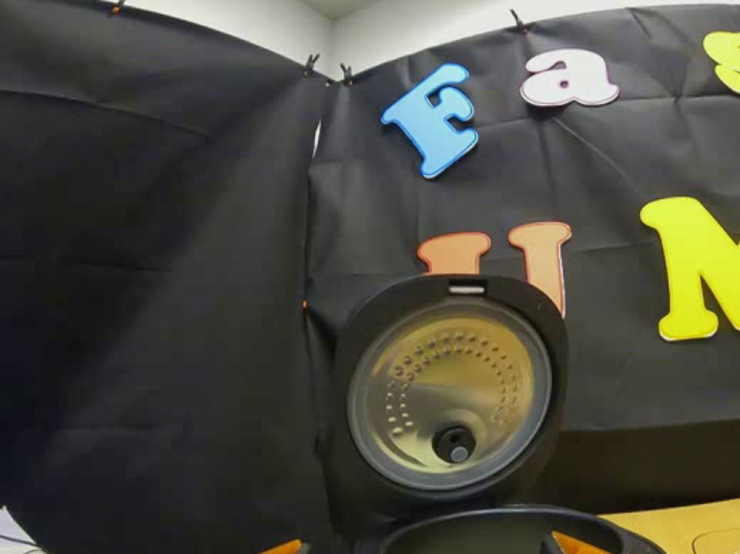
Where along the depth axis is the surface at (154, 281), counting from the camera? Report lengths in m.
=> about 0.834 m
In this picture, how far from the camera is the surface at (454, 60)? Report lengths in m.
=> about 1.062 m
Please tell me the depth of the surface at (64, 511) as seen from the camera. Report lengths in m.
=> about 0.581 m
